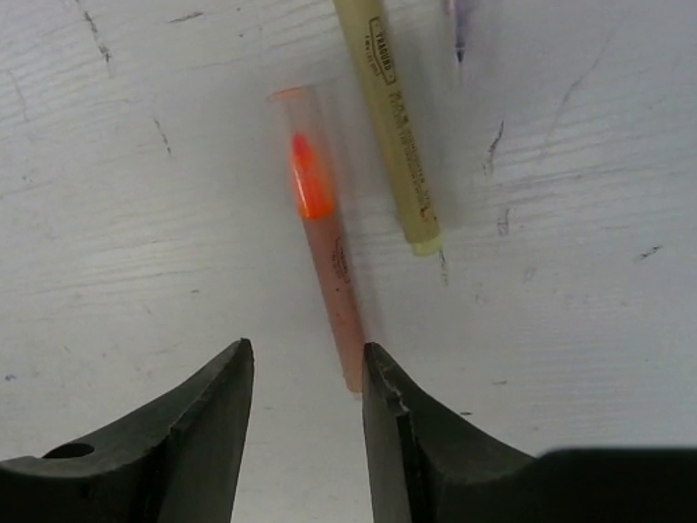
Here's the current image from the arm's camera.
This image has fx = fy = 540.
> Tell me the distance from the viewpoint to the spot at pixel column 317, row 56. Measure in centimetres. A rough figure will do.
16
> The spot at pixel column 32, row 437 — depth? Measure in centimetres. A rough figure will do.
28
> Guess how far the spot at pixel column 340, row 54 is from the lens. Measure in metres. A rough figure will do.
0.16
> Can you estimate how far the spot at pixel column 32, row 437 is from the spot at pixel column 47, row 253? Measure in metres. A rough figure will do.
0.13
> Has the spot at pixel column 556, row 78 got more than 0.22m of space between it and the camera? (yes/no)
No.
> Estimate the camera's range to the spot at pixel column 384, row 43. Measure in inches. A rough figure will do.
6
